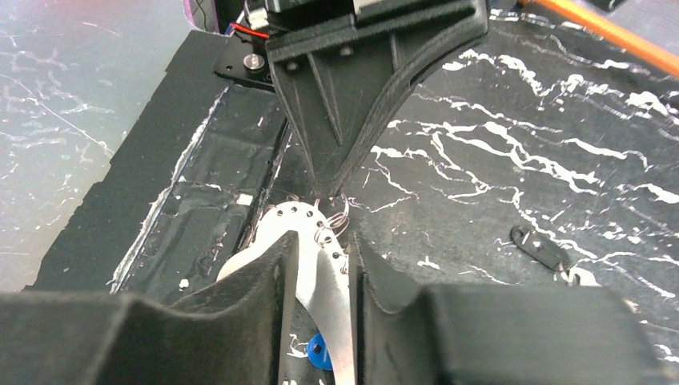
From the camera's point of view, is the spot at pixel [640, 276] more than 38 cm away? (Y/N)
N.

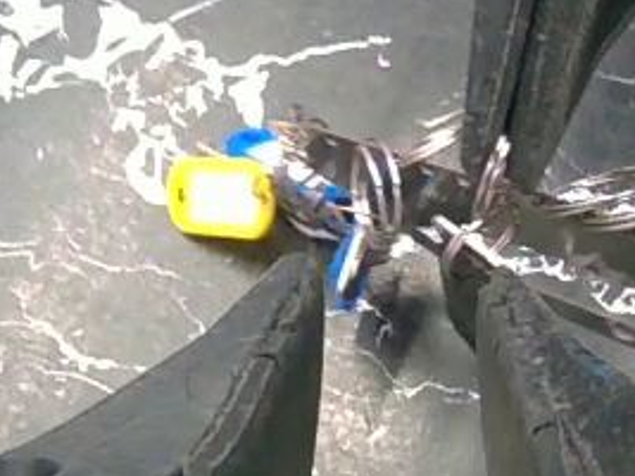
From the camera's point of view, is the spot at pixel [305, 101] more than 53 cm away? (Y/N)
N.

